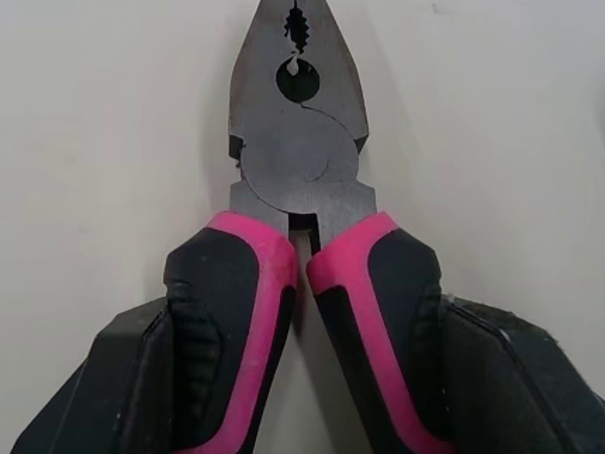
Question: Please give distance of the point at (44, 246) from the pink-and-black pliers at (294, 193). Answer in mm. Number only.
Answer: 49

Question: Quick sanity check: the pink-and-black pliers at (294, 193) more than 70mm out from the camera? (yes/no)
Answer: yes

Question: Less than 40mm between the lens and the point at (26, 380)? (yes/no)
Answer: no

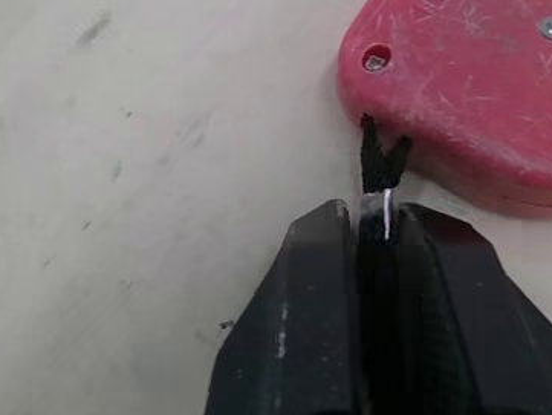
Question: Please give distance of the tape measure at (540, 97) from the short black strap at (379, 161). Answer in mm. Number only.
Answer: 27

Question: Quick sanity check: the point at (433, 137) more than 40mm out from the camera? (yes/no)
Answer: yes

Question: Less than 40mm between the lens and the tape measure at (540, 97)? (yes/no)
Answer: no

